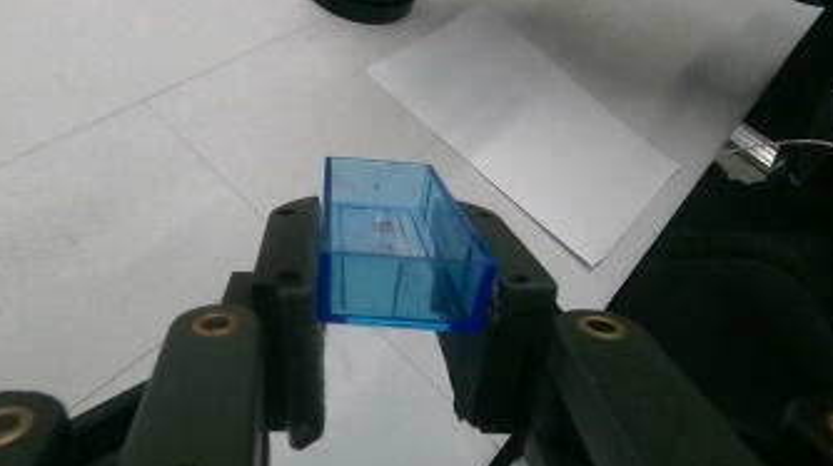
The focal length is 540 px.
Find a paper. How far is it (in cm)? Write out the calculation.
Location: (472, 78)
Edges: (422, 40), (635, 217)
Span in pixels = √((635 - 422)² + (217 - 40)²) = 277 px
True span ≈ 14.5 cm
Depth = focal length · true span / span in pixels = 540 · 14.5 / 277 = 28.3 cm
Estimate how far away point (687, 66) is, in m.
0.351
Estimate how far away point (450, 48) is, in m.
0.296
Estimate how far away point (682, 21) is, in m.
0.377
